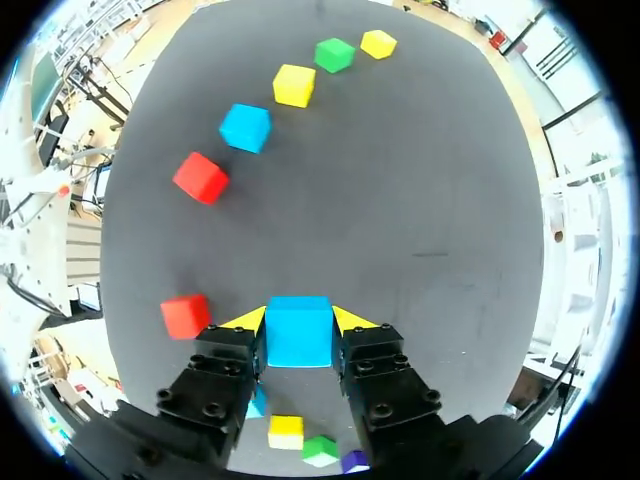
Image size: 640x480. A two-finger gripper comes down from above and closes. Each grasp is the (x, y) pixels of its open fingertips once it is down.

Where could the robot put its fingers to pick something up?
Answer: [[268, 86], [321, 96]]

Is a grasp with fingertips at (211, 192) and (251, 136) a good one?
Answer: No

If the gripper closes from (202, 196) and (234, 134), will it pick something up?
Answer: No

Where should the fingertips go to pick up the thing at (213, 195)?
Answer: [[173, 176], [238, 200]]

